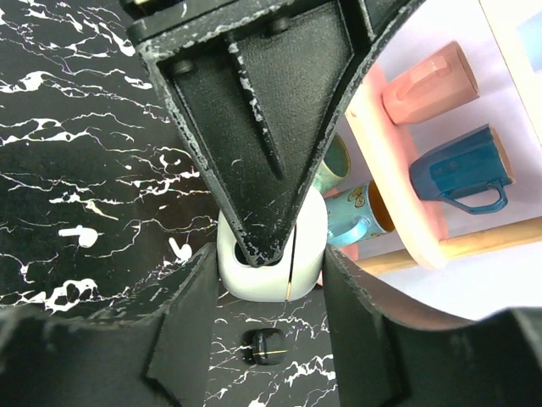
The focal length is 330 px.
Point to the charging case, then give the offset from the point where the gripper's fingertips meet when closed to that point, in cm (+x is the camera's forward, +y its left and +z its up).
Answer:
[262,284], offset (-1.6, 0.3, -1.2)

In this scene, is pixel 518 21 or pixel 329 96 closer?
pixel 329 96

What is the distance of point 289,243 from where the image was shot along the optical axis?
12.9 cm

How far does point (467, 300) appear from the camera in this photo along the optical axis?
21.65 inches

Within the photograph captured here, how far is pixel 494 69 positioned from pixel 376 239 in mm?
329

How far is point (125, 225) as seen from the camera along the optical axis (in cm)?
35.7

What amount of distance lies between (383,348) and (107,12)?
1.688ft

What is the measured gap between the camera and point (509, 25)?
304 millimetres

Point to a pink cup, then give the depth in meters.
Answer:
(423,80), 0.423 meters

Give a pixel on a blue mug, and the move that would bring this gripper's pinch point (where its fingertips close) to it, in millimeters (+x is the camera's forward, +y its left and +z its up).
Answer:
(461, 170), offset (269, -240, 66)

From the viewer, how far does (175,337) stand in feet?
0.256

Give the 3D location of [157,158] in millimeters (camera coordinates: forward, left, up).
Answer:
(412, 145, 61)

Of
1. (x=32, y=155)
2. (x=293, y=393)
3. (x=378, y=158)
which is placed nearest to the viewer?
(x=32, y=155)

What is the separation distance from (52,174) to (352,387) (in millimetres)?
341

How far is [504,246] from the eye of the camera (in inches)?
16.68

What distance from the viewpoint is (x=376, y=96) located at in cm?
47.8

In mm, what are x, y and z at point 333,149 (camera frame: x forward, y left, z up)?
(533, -95, 92)

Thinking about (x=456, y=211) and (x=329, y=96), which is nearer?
(x=329, y=96)

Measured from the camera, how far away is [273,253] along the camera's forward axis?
12.5 centimetres

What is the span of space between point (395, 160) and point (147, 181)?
324 mm
